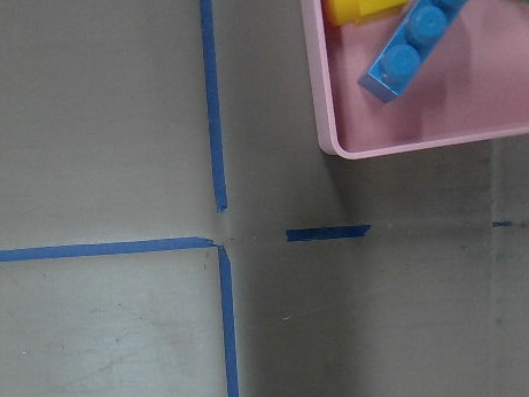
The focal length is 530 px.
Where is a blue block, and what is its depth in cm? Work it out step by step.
Position in the image: (396, 65)
Edge pixels: (398, 29), (431, 52)
Apparent span = sqrt((431 - 398)**2 + (52 - 29)**2) = 40 px
Real span ~ 3.0 cm
Distance = focal length * real span / apparent span = 530 * 3.0 / 40 = 39.8 cm
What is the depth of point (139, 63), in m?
0.441
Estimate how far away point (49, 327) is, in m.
0.476
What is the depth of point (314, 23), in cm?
37.5
